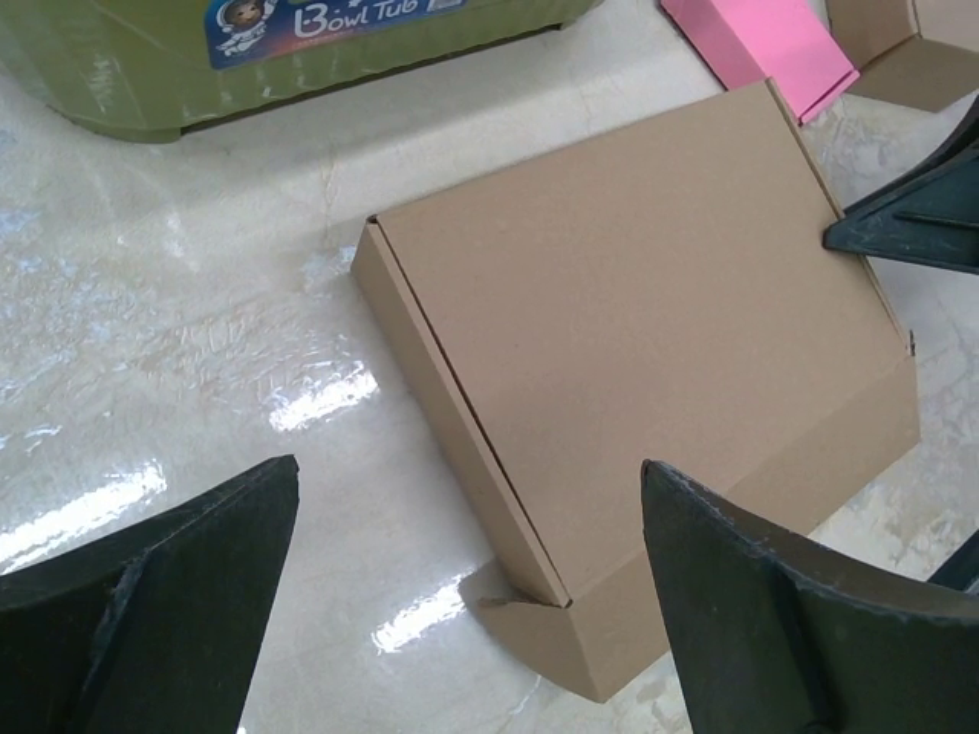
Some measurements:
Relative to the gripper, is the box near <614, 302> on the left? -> No
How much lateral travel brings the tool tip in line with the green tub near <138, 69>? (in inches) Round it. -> Laterally, the green tub near <138, 69> lies away from the gripper tips by 5 inches to the left.
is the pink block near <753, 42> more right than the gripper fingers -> Yes
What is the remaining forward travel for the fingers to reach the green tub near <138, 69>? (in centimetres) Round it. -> The gripper's remaining advance to be level with the green tub near <138, 69> is 15 centimetres.
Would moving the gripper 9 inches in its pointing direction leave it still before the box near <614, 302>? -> No
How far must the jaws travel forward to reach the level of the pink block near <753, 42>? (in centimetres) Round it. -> The approach-axis offset between the TCP and the pink block near <753, 42> is 35 centimetres.
